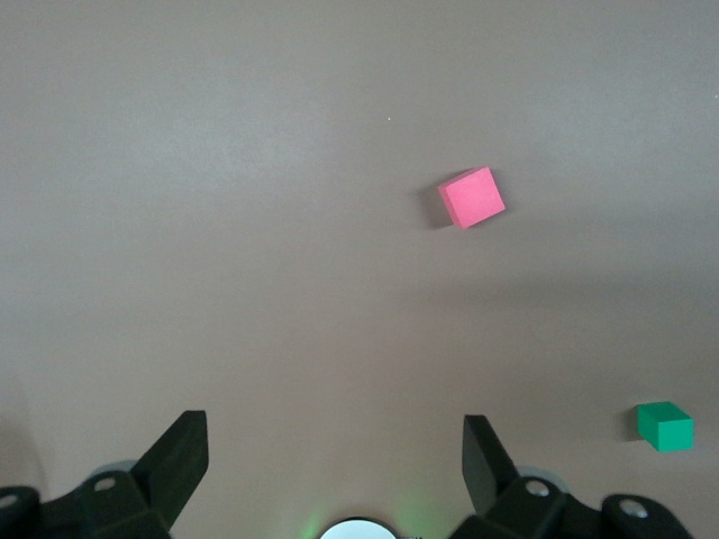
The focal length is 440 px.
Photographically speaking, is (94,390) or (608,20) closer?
(608,20)

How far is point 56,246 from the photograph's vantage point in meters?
0.635

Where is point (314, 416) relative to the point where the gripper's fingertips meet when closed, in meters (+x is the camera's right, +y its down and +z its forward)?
(-0.067, 0.161, 0.521)

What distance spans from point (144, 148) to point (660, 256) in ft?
2.448

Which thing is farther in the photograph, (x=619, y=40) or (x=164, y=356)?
(x=164, y=356)

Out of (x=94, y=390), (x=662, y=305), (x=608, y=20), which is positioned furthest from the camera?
(x=94, y=390)

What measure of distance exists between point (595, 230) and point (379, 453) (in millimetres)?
471

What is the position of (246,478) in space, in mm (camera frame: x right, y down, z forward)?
(-192, 337, 713)

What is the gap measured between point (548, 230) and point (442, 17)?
0.320 m

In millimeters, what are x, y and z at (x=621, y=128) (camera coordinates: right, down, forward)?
(349, -197, 583)

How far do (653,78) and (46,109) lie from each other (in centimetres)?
81.8

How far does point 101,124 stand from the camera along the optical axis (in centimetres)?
59.6

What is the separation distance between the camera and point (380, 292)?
639 mm

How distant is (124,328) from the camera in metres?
0.661

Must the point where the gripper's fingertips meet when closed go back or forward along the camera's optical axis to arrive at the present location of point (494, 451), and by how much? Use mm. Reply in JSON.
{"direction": "back", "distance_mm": 41}

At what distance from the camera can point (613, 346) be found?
25.60 inches

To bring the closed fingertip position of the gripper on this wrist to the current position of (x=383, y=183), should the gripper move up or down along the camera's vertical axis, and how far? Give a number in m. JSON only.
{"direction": "up", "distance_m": 0.188}

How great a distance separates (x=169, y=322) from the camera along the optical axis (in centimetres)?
65.7

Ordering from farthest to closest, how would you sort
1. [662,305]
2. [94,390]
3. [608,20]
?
1. [94,390]
2. [662,305]
3. [608,20]

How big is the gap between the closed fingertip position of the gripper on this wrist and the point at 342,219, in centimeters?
47.5

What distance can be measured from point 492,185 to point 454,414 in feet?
1.175

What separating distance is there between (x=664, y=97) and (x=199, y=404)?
2.630 feet

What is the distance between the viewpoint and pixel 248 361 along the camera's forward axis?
66.8 centimetres

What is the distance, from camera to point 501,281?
0.632 metres

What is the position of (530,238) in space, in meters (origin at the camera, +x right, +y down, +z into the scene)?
(0.239, -0.051, 0.618)

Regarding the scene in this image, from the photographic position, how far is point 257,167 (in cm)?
60.5

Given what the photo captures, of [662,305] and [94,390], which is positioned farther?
[94,390]
